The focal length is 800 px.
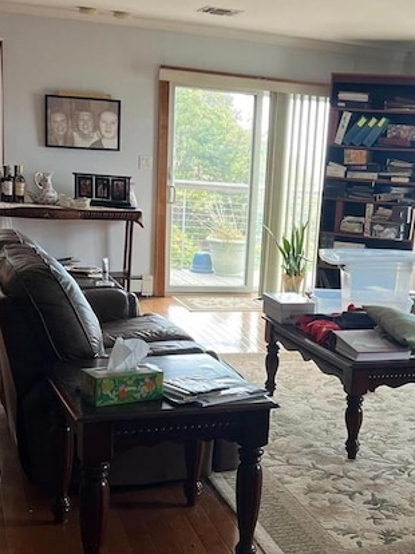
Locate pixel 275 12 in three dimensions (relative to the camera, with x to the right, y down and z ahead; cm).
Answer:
(53, -202, 624)

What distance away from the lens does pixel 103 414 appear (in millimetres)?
2292

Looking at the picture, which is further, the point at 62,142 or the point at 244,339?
the point at 62,142

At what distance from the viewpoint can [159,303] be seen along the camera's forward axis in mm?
7201

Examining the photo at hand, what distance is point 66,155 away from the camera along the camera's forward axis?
23.6ft

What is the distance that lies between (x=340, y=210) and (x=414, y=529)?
4775 millimetres

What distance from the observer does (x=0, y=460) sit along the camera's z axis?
134 inches

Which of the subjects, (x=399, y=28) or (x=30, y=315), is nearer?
(x=30, y=315)

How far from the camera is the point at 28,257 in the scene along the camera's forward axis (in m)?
3.14

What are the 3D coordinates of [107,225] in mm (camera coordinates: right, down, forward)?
(-888, -455, 7372)

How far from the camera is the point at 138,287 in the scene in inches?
293

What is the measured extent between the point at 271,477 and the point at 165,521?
21.9 inches

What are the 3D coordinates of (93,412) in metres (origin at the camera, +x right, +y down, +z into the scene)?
(-0.32, 0.39, 2.30)

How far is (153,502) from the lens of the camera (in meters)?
3.07

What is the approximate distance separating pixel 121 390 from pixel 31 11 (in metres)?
5.33

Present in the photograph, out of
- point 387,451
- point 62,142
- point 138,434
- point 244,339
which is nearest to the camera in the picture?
point 138,434

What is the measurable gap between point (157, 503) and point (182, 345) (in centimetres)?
71

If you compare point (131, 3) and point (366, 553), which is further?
point (131, 3)

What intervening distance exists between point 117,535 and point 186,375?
0.62 m

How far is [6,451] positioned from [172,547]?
43.8 inches

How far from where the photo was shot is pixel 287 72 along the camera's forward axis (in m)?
7.57

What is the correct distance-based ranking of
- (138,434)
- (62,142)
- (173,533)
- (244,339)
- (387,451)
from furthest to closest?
(62,142) > (244,339) > (387,451) > (173,533) > (138,434)

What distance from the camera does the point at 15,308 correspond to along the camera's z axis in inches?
115
